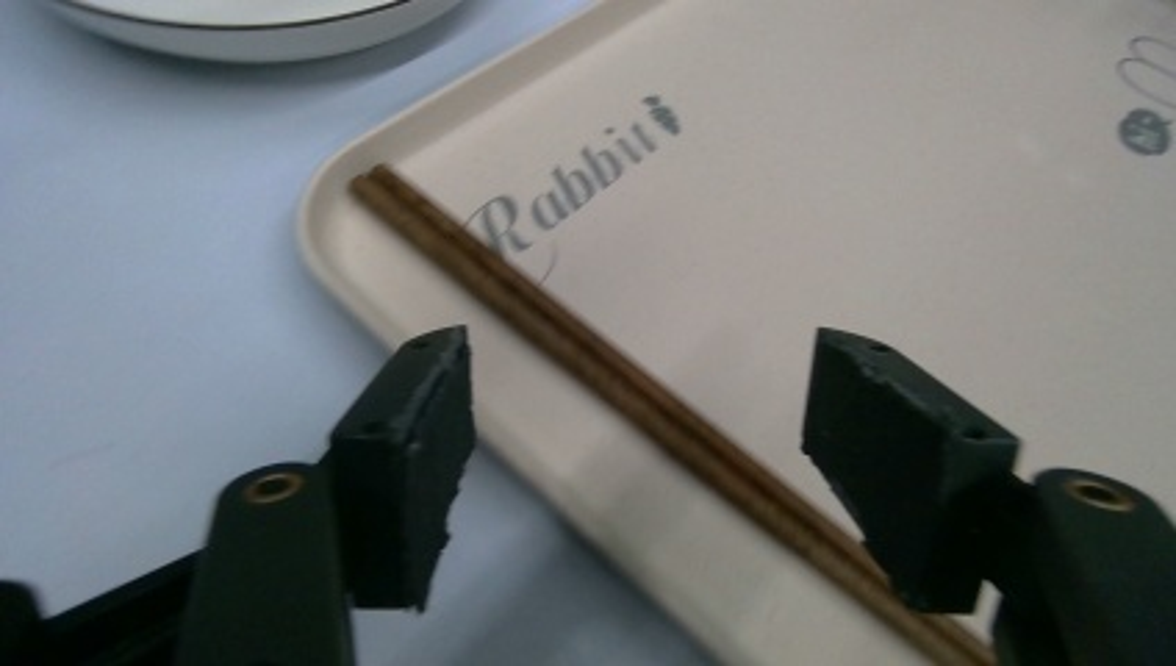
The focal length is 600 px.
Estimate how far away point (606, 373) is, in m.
0.157
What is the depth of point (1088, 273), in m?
0.194
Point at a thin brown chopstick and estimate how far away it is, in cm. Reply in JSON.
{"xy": [545, 323], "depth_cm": 16.3}
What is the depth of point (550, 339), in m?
0.160
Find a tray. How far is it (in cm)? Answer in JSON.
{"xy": [758, 173], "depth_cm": 20.1}
